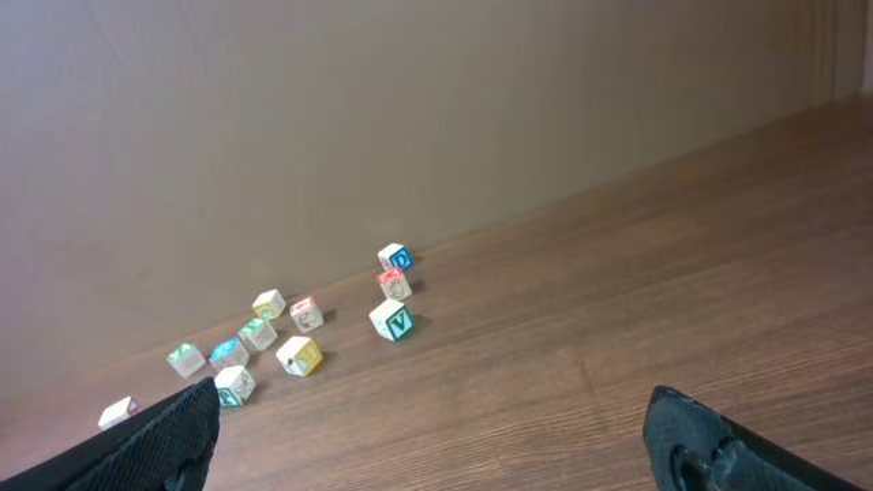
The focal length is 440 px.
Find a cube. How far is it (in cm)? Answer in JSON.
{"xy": [298, 355], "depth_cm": 45.9}
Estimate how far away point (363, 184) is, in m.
0.589
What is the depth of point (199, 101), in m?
0.535
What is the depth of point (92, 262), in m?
0.624
